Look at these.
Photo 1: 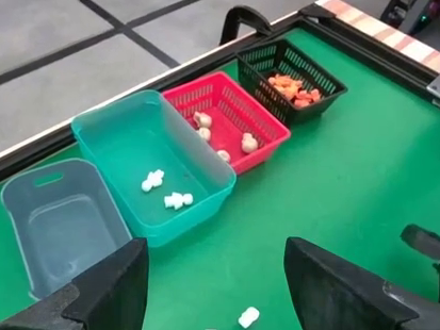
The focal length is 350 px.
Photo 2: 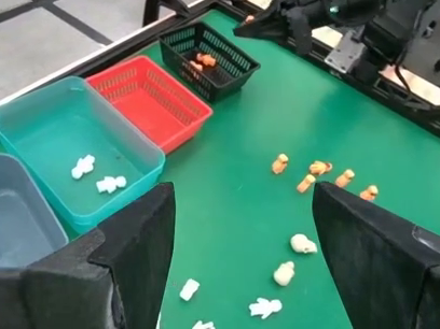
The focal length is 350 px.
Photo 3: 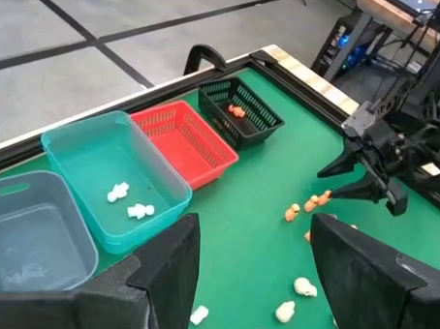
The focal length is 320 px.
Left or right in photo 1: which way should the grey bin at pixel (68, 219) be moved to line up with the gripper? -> right
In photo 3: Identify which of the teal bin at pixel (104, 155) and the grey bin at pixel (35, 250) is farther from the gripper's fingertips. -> the teal bin
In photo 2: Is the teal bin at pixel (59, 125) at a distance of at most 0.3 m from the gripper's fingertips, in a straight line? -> nope
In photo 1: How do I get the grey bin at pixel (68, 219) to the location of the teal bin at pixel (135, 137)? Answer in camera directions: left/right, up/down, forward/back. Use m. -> right by 0.070 m; up by 0.111 m; forward by 0.080 m
